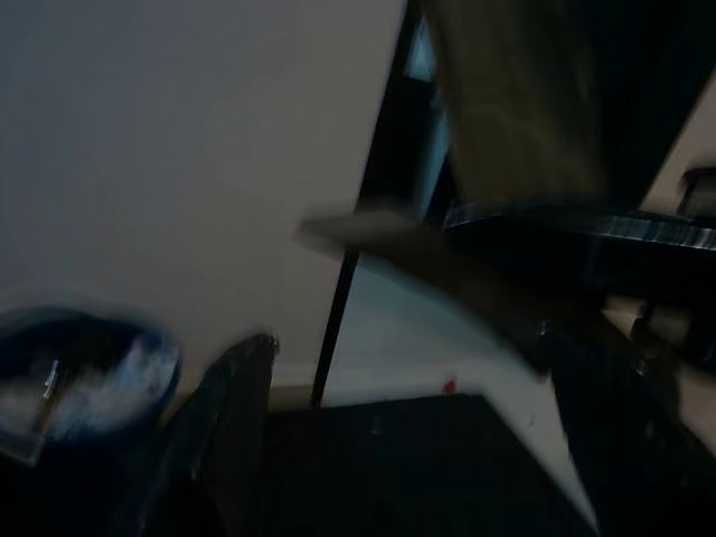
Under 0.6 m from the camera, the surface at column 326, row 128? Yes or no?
no

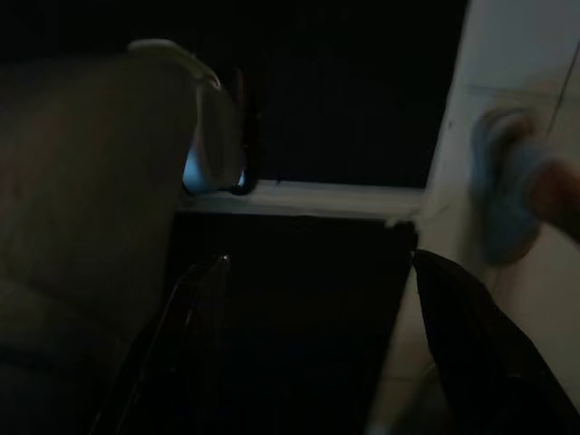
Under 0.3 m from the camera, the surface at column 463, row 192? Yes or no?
no

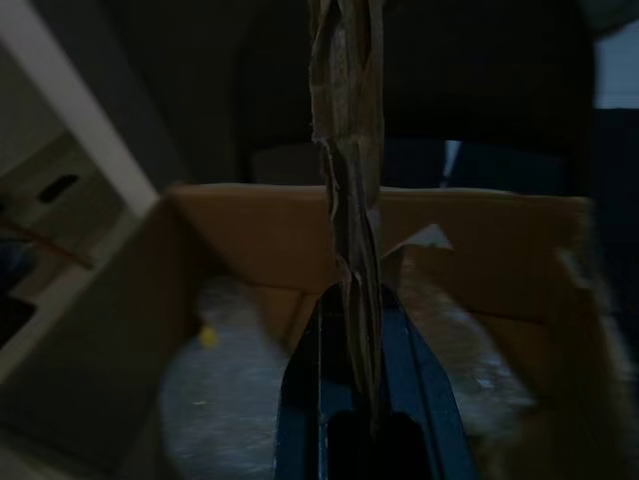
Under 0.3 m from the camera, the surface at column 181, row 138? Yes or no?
no

